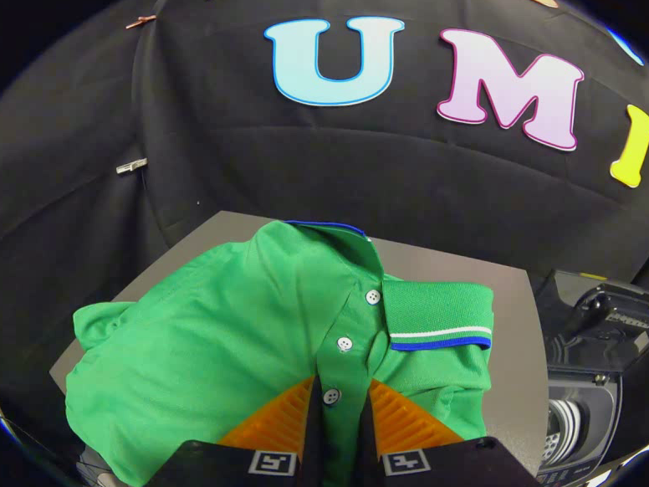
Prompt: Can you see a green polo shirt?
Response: yes

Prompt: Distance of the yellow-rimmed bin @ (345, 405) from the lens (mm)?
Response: The camera can't see the yellow-rimmed bin from here.

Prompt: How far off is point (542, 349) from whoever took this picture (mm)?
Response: approx. 157 mm

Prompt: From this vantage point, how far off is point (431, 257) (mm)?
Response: approx. 273 mm

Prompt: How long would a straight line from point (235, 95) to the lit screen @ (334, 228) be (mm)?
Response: This photo doesn't show any lit screen.

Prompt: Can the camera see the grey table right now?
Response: yes

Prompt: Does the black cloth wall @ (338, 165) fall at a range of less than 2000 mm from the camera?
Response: yes

